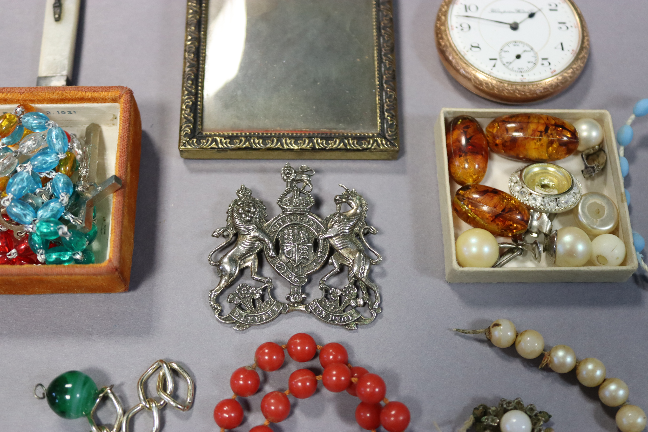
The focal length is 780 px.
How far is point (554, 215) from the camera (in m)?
0.246
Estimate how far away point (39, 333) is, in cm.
23.3
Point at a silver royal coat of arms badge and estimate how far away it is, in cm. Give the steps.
Pixel: (297, 256)
Endpoints: (210, 252), (380, 259)
Size in pixels = √((380 − 210)² + (259 − 252)²) = 170 px
Real size ≈ 5.1 cm
Distance from the camera = focal length × real size ÷ size in pixels = 780 × 5.1 ÷ 170 = 23.4 cm
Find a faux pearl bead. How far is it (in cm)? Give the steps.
Pixel: (477, 249)
Endpoints: (455, 245), (499, 251)
Size in pixels = √((499 − 455)² + (251 − 245)²) = 44 px
Real size ≈ 1.3 cm
Distance from the camera = focal length × real size ÷ size in pixels = 780 × 1.3 ÷ 44 = 23.0 cm
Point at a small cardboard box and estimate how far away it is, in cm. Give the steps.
Pixel: (566, 218)
Endpoints: (438, 179), (630, 230)
Size in pixels = √((630 − 438)² + (230 − 179)²) = 199 px
Real size ≈ 6.2 cm
Distance from the camera = focal length × real size ÷ size in pixels = 780 × 6.2 ÷ 199 = 24.3 cm
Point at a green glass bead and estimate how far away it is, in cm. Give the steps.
Pixel: (72, 394)
Endpoints: (47, 401), (96, 388)
Size in pixels = √((96 − 47)² + (401 − 388)²) = 51 px
Real size ≈ 1.4 cm
Distance from the camera = focal length × real size ÷ size in pixels = 780 × 1.4 ÷ 51 = 21.4 cm
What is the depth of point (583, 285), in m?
0.243
